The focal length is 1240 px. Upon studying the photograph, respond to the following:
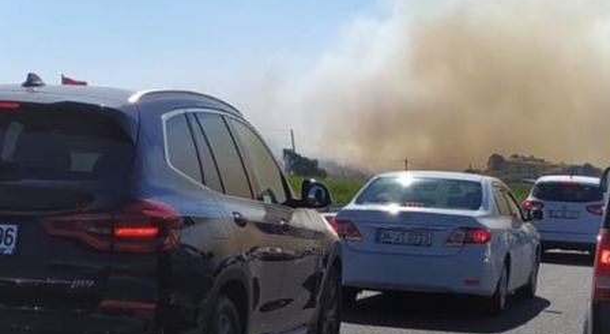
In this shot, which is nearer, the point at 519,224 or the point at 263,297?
the point at 263,297

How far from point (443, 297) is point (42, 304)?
8433 mm

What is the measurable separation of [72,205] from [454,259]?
6.29 meters

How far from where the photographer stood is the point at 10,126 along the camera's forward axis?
5294 millimetres

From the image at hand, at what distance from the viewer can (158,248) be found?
5044mm

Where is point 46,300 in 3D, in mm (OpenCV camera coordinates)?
(-1024, 529, 4961)

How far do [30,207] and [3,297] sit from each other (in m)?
0.37

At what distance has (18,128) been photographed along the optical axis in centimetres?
530

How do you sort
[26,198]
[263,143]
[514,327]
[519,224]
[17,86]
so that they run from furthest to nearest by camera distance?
[519,224], [514,327], [263,143], [17,86], [26,198]

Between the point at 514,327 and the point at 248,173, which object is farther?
the point at 514,327

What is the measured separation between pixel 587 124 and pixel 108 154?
58.8 meters

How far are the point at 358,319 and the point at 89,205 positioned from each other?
20.0 feet

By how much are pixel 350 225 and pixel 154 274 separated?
20.5 feet

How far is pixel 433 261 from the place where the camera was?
1091cm

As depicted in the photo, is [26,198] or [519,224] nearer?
[26,198]

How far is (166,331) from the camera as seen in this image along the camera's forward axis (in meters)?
5.07

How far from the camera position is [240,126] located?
22.9ft

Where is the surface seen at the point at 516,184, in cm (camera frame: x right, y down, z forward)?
(1056, 89, 6161)

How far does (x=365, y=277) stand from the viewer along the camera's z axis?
1106 cm

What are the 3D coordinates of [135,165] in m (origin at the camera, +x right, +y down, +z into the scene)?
(-0.71, -0.01, 5.21)

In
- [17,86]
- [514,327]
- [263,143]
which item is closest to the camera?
[17,86]

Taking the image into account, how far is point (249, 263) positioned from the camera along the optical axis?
603 cm

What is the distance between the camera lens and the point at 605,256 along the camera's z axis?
4231mm
